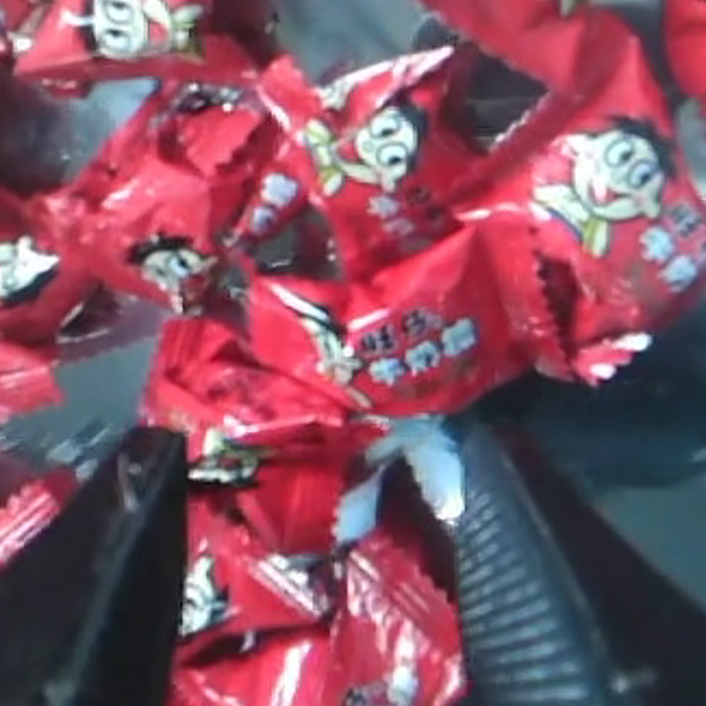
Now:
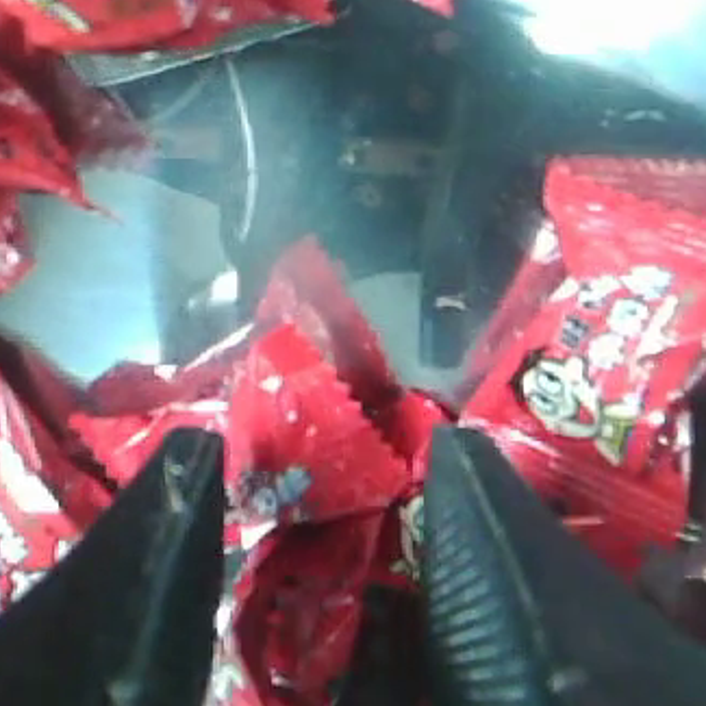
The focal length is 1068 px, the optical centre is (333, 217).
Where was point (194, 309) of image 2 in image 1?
hidden
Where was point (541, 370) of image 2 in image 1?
out of view
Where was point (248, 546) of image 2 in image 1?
out of view
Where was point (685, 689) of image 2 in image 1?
on the gripper
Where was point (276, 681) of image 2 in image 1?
out of view
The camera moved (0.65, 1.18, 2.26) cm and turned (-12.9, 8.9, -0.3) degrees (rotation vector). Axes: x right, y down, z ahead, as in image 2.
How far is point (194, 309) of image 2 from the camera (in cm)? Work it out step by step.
In image 1: hidden, so can't triangulate
Depth by eye ≈ 14.5 cm
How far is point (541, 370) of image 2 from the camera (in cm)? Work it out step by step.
In image 1: out of view, so can't triangulate
Depth by eye ≈ 12.9 cm
